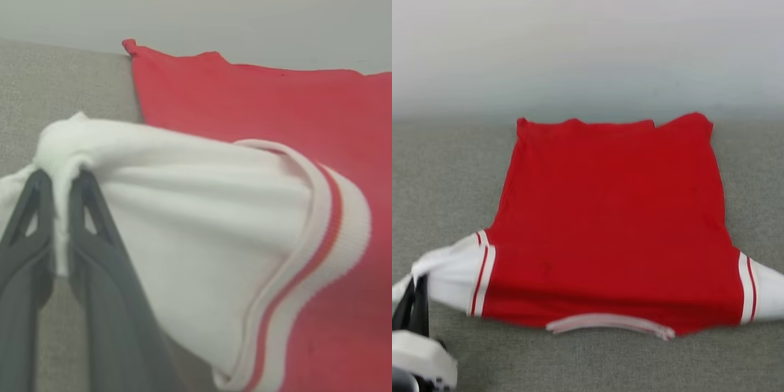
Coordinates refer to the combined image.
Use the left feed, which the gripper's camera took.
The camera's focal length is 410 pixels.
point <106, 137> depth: 10 cm
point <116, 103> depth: 32 cm
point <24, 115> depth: 27 cm
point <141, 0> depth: 53 cm
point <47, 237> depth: 8 cm
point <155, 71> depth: 39 cm
